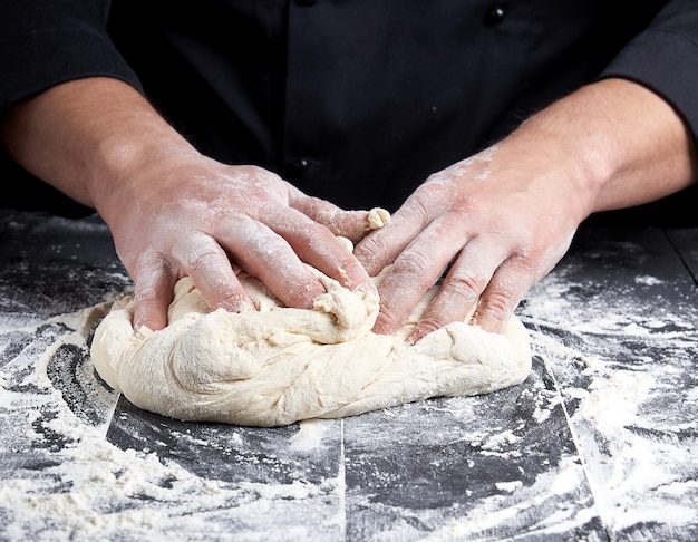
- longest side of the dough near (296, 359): 280 mm
